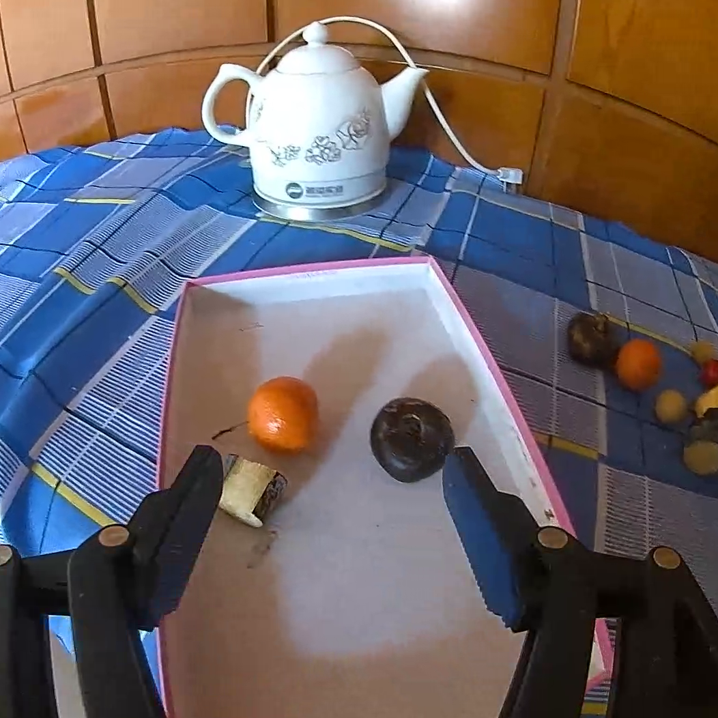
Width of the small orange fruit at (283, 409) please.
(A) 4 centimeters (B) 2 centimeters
A
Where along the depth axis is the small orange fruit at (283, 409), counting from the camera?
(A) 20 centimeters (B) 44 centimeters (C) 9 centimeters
A
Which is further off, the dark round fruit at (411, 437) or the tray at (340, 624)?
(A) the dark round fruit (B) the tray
A
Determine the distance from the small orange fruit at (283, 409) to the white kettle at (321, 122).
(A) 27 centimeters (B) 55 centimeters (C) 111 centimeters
A
